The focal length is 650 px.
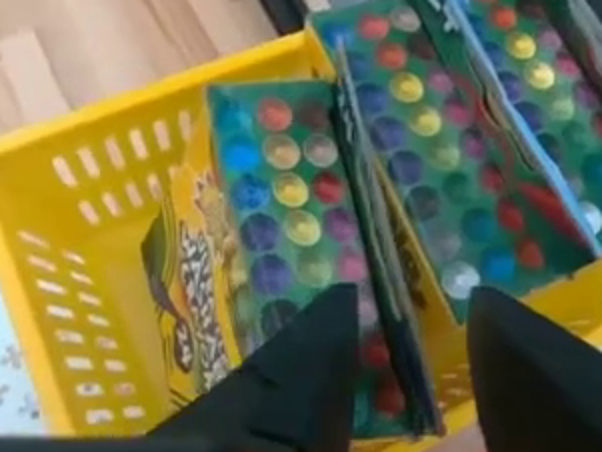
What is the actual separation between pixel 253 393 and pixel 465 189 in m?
0.07

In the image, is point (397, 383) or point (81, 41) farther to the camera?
point (81, 41)

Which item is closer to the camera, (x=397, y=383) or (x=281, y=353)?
(x=281, y=353)

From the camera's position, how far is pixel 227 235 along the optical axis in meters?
0.12

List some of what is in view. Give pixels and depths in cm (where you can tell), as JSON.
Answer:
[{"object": "upright green-and-yellow crayon boxes", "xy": [419, 177], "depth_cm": 12.6}, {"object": "yellow mesh basket", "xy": [91, 267]}]

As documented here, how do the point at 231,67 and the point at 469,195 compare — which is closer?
the point at 469,195

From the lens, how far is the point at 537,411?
74mm

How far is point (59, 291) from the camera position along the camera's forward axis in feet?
0.58

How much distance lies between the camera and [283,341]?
0.08 meters

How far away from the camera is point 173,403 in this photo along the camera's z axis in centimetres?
20.1

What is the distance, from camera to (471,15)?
13.6 centimetres

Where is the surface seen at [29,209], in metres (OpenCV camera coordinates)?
(-0.073, -0.005, 0.181)

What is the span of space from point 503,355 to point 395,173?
50 mm

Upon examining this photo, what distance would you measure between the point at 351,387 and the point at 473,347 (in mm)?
23

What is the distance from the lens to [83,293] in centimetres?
19.3

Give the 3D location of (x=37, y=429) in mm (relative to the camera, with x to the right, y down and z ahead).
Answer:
(-76, 59, 198)

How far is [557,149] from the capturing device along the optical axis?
12.8cm

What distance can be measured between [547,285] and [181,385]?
0.11 metres
